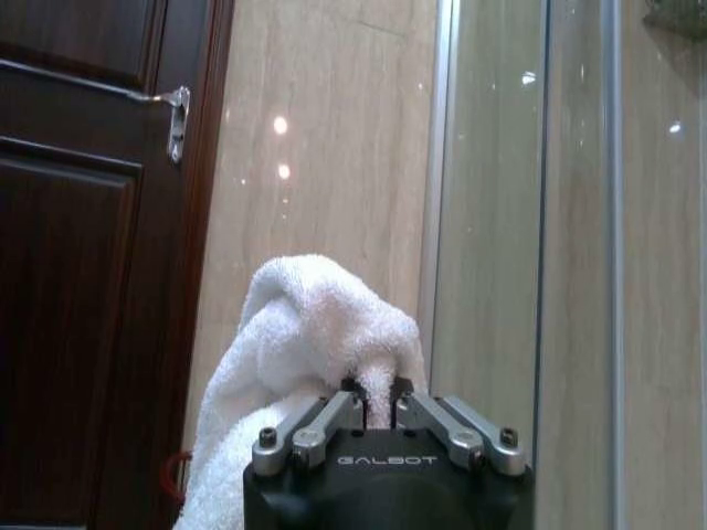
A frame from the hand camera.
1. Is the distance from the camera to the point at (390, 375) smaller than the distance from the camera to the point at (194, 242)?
Yes.
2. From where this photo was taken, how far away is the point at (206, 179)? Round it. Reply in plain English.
Roughly 75 cm.
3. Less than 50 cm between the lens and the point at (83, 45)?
No.
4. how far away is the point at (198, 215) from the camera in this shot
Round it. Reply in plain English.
74 cm, roughly.
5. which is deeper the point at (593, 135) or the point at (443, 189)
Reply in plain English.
The more distant is the point at (443, 189).
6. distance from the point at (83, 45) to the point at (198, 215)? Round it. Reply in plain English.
It's about 44 cm.
